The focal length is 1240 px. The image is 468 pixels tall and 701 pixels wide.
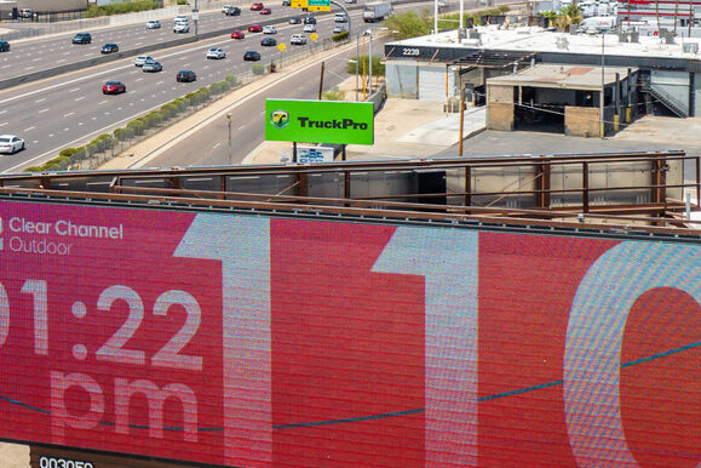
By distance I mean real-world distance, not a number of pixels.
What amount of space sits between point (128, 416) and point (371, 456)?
3777mm

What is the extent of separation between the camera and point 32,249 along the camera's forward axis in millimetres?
18797

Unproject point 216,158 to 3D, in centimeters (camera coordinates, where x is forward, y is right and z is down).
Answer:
(7055, -768, -432)

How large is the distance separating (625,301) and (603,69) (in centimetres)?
6558

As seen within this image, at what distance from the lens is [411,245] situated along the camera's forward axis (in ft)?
57.3

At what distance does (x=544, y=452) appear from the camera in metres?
17.3

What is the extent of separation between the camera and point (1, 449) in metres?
32.2

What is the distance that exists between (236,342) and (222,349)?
254 mm

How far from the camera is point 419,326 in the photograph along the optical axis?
57.2ft

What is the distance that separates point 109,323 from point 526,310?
6234mm

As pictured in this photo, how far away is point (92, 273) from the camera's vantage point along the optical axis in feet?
60.9

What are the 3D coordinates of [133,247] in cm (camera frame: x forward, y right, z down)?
(1838, -323, 21)

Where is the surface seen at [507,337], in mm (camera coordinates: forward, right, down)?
(17154, 2175, 1431)

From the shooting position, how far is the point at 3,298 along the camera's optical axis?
18969 millimetres

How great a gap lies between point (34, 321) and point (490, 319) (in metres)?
6.98

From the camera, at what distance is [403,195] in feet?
72.5

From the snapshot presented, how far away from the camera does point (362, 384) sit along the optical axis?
58.3 feet

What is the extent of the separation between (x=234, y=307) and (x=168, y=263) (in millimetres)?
1183
